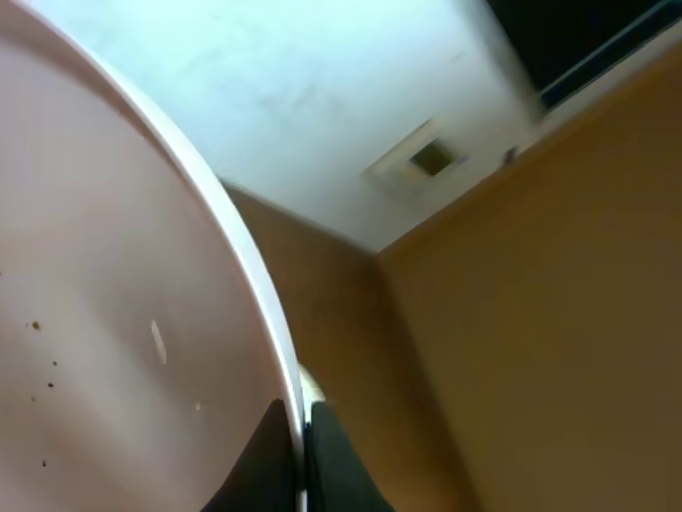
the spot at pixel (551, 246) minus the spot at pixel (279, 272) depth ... 118 mm
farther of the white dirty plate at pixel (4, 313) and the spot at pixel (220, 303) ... The white dirty plate at pixel (4, 313)
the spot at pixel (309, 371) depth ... 560 mm
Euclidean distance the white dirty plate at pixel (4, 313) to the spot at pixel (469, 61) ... 626 mm
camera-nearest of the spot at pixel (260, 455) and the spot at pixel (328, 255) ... The spot at pixel (260, 455)
